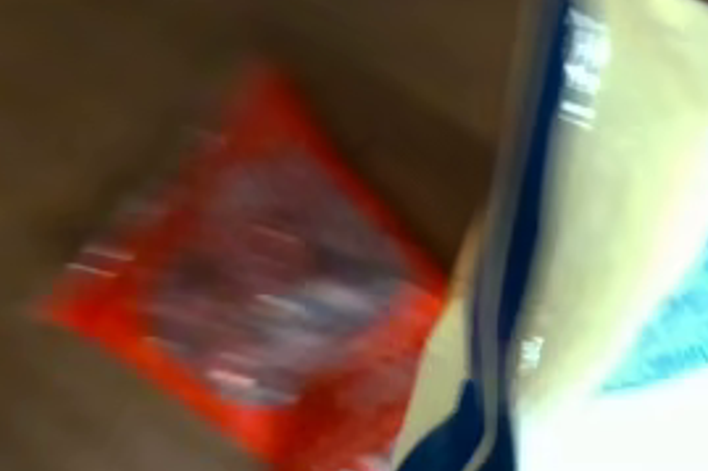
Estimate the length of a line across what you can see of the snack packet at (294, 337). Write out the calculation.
True size ≈ 11.1 cm
Edge pixels: (162, 191), (390, 442)
Size in pixels = √((390 - 162)² + (442 - 191)²) = 339 px
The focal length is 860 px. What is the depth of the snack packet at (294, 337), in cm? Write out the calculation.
Distance = focal length × true size / size in pixels = 860 × 11.1 / 339 = 28.2 cm
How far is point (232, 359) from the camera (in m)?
0.274
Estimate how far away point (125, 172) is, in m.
0.313
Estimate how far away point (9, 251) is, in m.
0.330
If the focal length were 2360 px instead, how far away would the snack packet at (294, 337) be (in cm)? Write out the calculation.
Distance = focal length × true size / size in pixels = 2360 × 11.1 / 339 = 77.3 cm
